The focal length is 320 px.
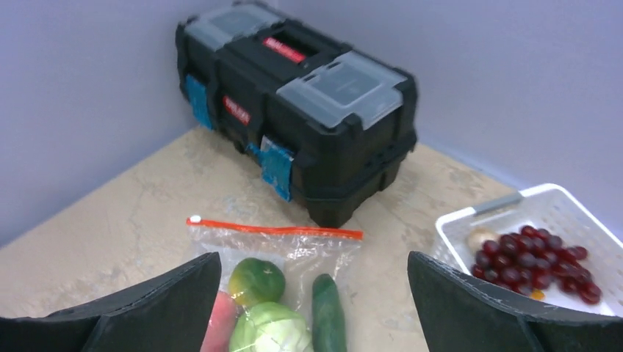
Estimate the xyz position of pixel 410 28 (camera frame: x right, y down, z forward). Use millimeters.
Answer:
(158, -257, 537)

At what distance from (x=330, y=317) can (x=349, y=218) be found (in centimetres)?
17.3

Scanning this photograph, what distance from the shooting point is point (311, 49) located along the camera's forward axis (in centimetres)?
48.9

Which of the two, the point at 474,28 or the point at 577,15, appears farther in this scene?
the point at 474,28

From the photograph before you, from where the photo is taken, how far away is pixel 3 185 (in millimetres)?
489

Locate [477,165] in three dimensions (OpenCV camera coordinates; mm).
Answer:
(301, -27, 597)

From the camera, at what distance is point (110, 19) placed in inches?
19.20

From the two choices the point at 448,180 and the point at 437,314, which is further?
the point at 448,180

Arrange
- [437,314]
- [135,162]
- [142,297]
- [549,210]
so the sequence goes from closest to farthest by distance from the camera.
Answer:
[142,297] → [437,314] → [549,210] → [135,162]

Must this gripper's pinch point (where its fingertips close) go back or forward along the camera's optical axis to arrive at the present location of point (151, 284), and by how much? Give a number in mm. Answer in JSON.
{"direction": "back", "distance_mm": 50}

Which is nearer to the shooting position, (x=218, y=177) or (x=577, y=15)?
(x=577, y=15)

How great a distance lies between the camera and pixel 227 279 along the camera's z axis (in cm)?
46.3

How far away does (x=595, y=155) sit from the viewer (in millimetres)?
461

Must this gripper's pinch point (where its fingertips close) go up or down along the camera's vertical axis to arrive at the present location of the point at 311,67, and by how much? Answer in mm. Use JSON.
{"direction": "up", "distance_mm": 193}

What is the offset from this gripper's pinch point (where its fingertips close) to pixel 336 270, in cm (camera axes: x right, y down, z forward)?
(3.0, 9.9, 32.5)

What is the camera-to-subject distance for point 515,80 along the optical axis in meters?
0.474

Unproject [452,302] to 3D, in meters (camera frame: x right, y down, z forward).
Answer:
(0.042, 0.038, 0.097)

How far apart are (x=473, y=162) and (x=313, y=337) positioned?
0.435 metres

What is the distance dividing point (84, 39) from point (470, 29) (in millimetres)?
583

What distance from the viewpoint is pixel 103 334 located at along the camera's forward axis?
66 mm

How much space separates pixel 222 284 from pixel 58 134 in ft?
1.201

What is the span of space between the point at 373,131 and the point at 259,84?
163 millimetres

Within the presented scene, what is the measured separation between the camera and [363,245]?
0.497 metres

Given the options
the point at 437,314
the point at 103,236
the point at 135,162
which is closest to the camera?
the point at 437,314

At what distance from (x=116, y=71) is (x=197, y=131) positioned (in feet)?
0.609

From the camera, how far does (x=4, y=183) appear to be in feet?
1.602

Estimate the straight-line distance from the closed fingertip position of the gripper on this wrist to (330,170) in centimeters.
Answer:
25.2
